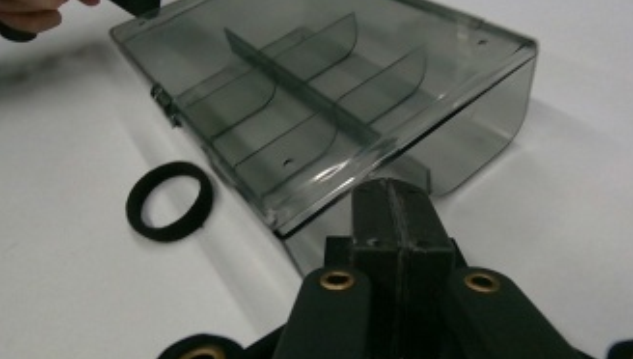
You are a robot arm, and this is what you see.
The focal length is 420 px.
Find the difference in distance from the camera, the spot at x=6, y=33 versus the spot at x=236, y=97.
a: 34 millimeters b: 19 millimeters c: 60 millimeters
Answer: c
Find the difference in distance from the camera, the spot at x=18, y=197 versus the spot at x=568, y=265.
a: 58 millimeters b: 101 millimeters
Answer: b
Find the difference in distance from the camera, the spot at x=375, y=49 versus the spot at x=433, y=153.
a: 98 millimeters b: 201 millimeters c: 48 millimeters d: 23 millimeters
Answer: a
Depth estimate for the spot at x=577, y=66, please.
a: 213 millimeters b: 346 millimeters
Answer: a
Please determine how far apart the spot at x=375, y=49 and the spot at x=236, y=97 are.
a: 88 millimeters b: 139 millimeters
Answer: a
